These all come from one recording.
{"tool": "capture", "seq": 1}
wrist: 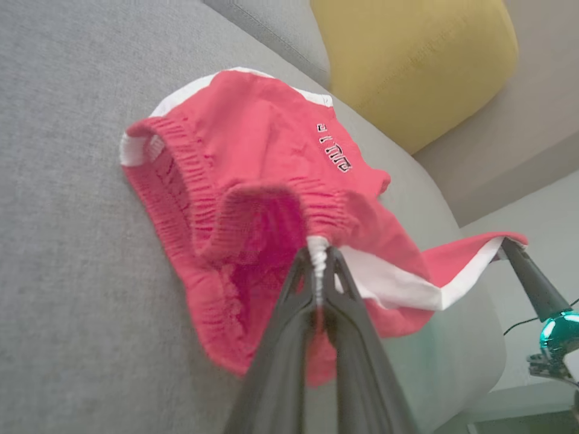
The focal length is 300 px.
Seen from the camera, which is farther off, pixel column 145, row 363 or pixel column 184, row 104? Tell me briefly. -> Probably pixel column 184, row 104.
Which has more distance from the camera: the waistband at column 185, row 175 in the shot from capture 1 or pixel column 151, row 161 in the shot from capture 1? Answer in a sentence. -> The farther one is pixel column 151, row 161 in the shot from capture 1.
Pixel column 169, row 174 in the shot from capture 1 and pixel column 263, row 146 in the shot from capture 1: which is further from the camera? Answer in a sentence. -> That would be pixel column 263, row 146 in the shot from capture 1.
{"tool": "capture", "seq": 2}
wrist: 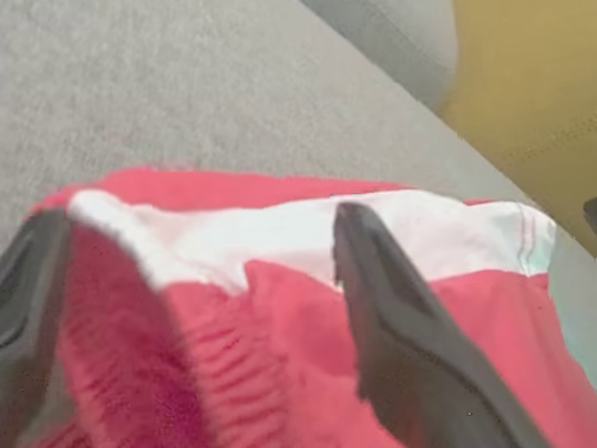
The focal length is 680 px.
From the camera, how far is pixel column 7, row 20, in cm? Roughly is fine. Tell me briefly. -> 17 centimeters.
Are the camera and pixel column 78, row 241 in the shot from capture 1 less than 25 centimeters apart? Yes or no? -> yes
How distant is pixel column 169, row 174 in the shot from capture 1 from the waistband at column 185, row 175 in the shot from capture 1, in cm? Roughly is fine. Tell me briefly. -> Looks like 3 centimeters.
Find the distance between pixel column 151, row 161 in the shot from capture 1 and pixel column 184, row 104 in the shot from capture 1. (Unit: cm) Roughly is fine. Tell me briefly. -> Estimated: 4 centimeters.
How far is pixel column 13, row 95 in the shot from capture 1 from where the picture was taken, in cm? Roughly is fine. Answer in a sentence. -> The depth is 15 centimeters.
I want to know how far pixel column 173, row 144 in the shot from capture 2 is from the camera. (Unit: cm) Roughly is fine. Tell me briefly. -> Depth: 20 centimeters.
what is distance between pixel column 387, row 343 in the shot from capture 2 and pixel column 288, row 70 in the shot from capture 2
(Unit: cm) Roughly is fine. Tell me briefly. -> About 22 centimeters, straight-line.
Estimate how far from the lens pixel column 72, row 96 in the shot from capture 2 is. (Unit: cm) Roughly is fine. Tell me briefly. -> 18 centimeters, roughly.
